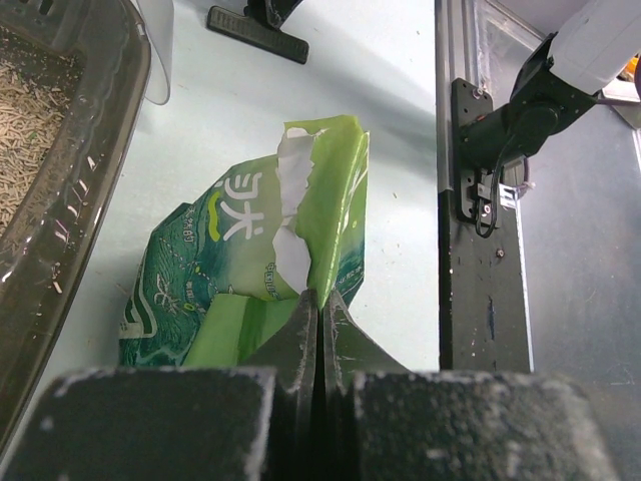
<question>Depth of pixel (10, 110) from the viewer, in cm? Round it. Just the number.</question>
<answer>26</answer>
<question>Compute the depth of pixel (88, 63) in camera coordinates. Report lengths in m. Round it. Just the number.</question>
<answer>0.22</answer>
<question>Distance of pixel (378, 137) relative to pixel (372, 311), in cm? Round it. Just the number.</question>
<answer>19</answer>
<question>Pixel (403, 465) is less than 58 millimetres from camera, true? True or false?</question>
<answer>True</answer>
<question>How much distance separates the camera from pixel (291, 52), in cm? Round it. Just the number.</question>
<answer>39</answer>
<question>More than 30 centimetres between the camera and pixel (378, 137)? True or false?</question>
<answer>True</answer>
